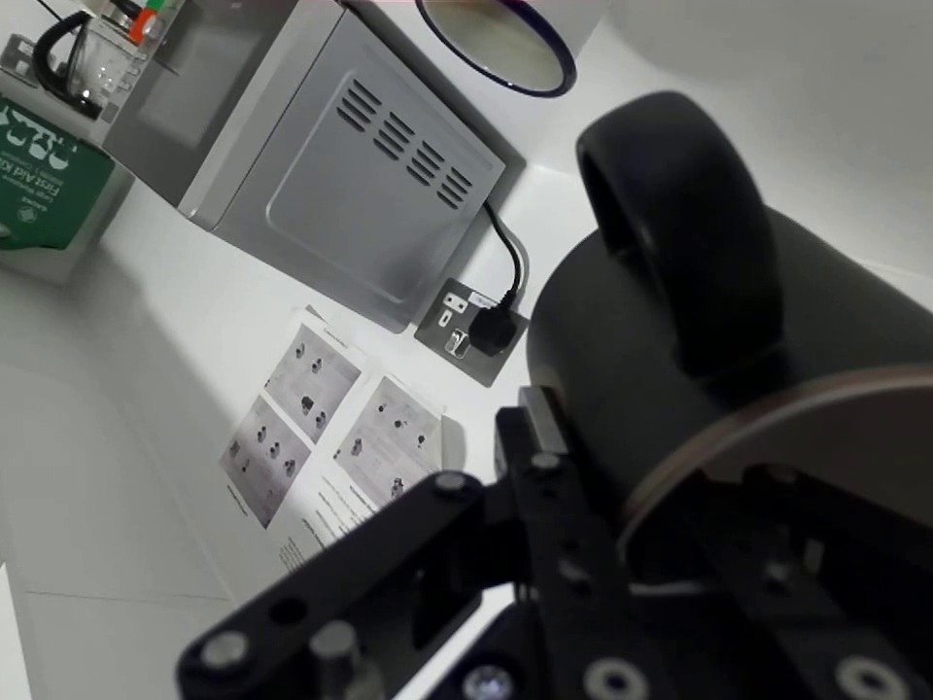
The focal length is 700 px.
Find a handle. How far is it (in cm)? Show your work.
Position in the image: (665, 176)
Edges: (625, 105), (751, 357)
Size in the image = √((751 - 625)² + (357 - 105)²) = 282 px
Actual size ≈ 5.0 cm
Distance from the camera = focal length × actual size / size in the image = 700 × 5.0 / 282 = 12.4 cm
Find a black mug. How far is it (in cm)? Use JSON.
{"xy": [730, 353], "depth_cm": 12.2}
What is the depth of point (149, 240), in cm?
119.7
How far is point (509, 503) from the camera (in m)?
0.12
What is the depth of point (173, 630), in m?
0.66
